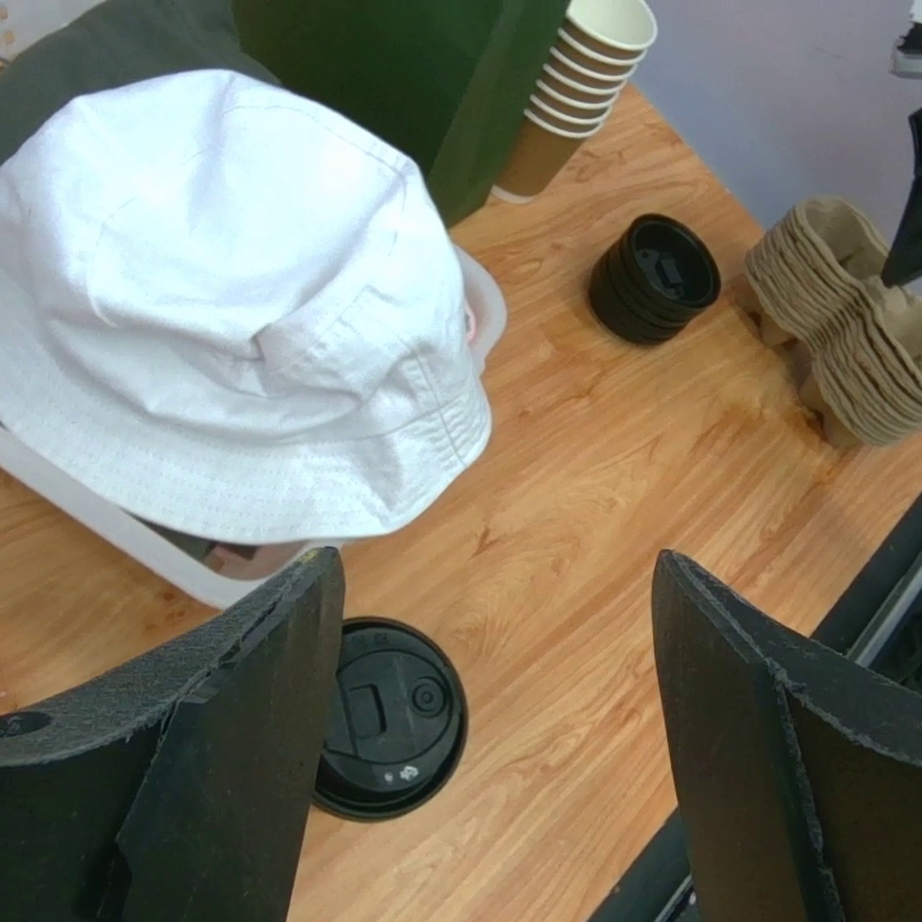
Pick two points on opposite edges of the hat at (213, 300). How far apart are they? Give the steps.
True span ≈ 22.3 cm
Edges: (61, 110), (395, 529)
Span in pixels = √((395 − 61)² + (529 − 110)²) = 536 px
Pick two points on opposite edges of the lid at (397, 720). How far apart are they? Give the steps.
True span ≈ 8.1 cm
Edges: (380, 819), (413, 629)
Span in pixels = √((413 − 380)² + (819 − 629)²) = 193 px
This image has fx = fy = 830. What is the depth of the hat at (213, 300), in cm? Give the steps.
Distance = focal length × true span ÷ span in pixels = 830 × 22.3 ÷ 536 = 34.5 cm
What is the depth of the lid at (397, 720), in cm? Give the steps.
Distance = focal length × true span ÷ span in pixels = 830 × 8.1 ÷ 193 = 34.8 cm
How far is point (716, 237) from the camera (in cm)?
81.6
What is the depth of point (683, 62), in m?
0.898
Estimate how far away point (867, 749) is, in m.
0.065
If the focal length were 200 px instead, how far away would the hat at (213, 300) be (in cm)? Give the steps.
Distance = focal length × true span ÷ span in pixels = 200 × 22.3 ÷ 536 = 8.3 cm
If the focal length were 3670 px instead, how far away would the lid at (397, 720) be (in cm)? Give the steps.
Distance = focal length × true span ÷ span in pixels = 3670 × 8.1 ÷ 193 = 154.0 cm
